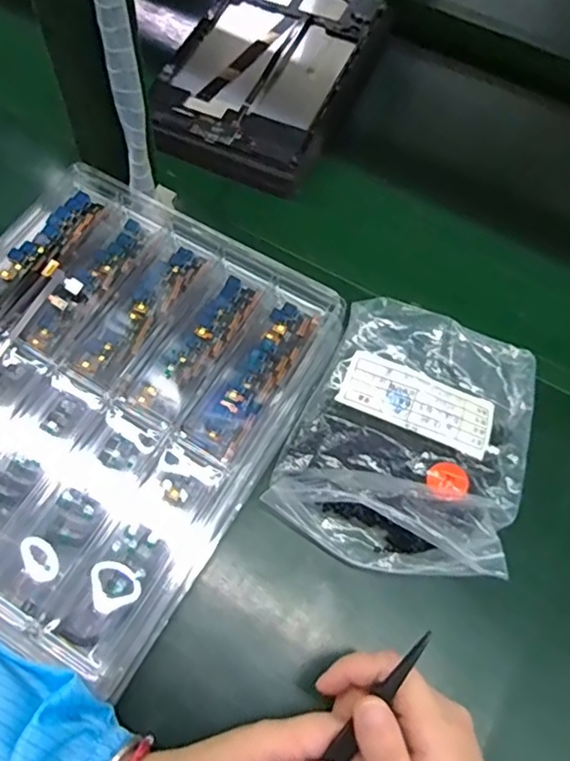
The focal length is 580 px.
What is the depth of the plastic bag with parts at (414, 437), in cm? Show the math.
Edges: (463, 325), (361, 569)
Real size ≈ 16.6 cm
Apparent size = √((463 − 361)² + (569 − 325)²) = 264 px
Depth = focal length × real size / apparent size = 580 × 16.6 / 264 = 36.5 cm
